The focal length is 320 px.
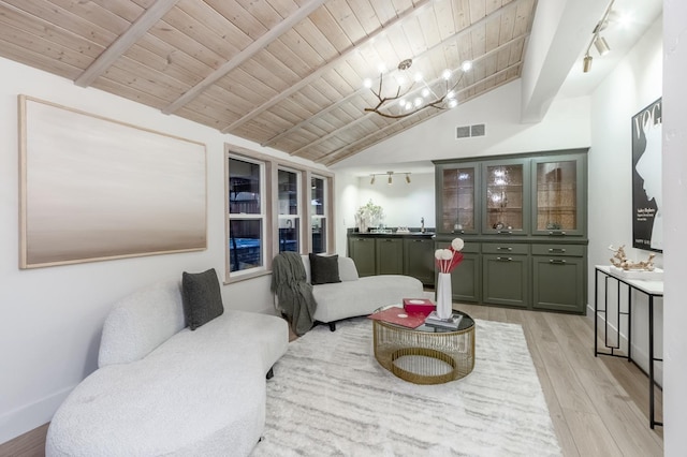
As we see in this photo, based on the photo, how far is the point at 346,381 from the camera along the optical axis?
8.02 ft

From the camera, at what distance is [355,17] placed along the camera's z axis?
8.04ft

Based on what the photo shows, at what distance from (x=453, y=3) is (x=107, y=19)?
8.16ft

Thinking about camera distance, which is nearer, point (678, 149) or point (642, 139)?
point (678, 149)

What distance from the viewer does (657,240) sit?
2.48m

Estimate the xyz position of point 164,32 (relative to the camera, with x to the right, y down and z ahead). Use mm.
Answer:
(-1151, -1262, 2041)

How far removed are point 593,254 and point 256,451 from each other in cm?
435

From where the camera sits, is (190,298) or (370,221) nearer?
(190,298)

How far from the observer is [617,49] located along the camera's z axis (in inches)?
115

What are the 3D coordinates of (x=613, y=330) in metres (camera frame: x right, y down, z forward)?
(2.79, 1.06, 3.28)

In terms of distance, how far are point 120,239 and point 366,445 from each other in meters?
2.26

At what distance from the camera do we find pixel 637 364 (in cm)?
270

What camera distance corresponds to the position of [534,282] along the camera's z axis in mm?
4348

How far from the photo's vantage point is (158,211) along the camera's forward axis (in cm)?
272

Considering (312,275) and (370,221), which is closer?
(312,275)

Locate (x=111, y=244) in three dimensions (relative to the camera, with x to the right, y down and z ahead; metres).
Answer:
(-1.74, 0.12, 2.37)

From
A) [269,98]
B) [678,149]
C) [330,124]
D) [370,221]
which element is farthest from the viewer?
[370,221]

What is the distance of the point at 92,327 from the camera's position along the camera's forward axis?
89.4 inches

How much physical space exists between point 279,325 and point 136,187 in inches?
63.2

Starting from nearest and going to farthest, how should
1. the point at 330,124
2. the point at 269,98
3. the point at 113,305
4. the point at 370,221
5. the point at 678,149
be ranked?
1. the point at 678,149
2. the point at 113,305
3. the point at 269,98
4. the point at 330,124
5. the point at 370,221

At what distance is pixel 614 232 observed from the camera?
335 cm

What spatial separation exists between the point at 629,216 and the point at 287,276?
362cm

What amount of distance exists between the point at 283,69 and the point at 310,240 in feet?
9.13
